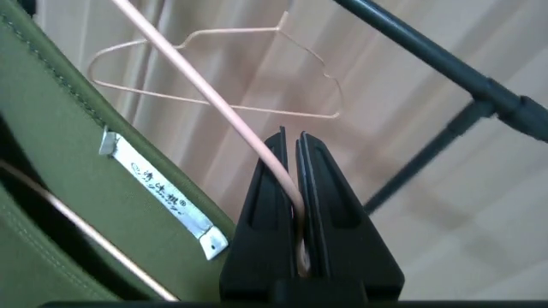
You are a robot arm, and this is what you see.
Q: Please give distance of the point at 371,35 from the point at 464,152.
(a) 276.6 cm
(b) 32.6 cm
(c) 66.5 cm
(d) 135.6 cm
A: b
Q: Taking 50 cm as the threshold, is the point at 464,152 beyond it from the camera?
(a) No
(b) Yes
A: b
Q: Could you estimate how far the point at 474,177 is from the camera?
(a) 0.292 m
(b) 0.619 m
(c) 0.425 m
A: b
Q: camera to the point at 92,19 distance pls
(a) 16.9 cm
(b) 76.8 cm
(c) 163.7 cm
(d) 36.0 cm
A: b
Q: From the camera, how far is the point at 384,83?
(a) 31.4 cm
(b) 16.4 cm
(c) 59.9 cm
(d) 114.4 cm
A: c
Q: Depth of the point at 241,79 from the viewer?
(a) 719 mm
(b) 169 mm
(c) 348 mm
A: a
